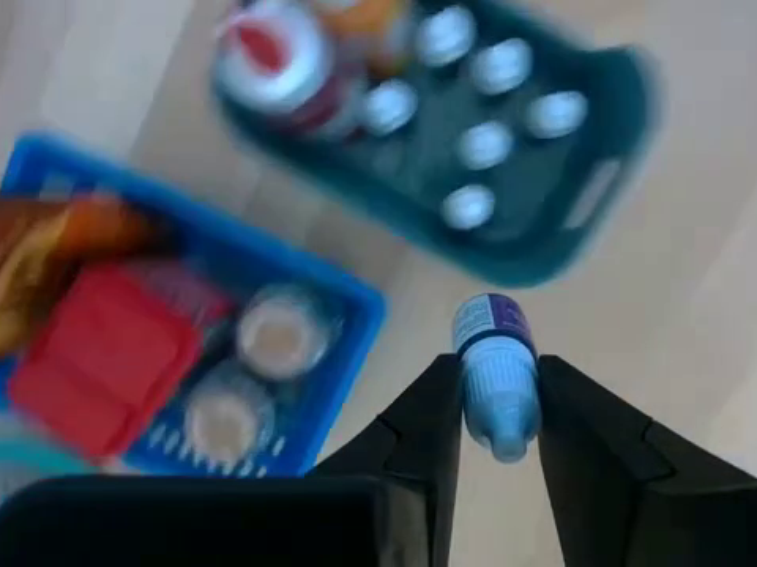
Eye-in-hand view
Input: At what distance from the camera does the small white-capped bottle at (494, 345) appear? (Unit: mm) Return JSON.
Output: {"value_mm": 102}
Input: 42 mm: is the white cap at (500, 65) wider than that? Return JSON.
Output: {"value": false}
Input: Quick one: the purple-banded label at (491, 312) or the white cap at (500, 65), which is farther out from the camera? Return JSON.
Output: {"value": "white cap"}
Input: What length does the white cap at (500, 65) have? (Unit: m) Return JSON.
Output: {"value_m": 0.025}
